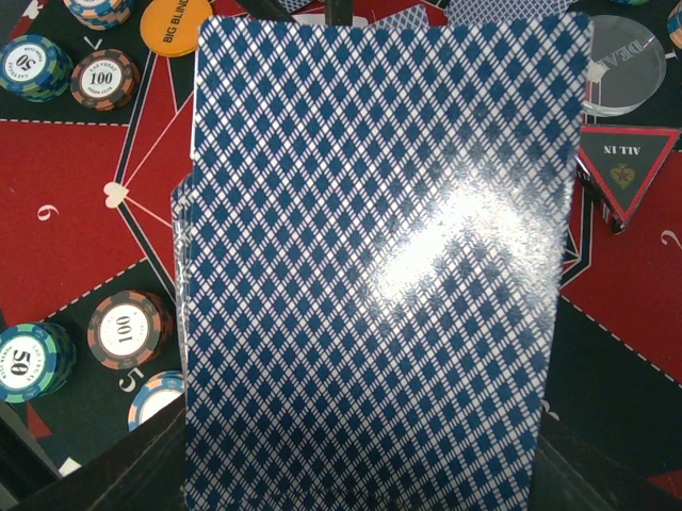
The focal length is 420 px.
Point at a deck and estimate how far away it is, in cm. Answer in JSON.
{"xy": [373, 267], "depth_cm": 6.5}
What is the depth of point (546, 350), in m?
0.062
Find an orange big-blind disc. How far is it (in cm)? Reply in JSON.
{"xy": [176, 21], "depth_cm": 26.6}
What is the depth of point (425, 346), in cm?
6.4
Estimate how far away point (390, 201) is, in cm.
6.5
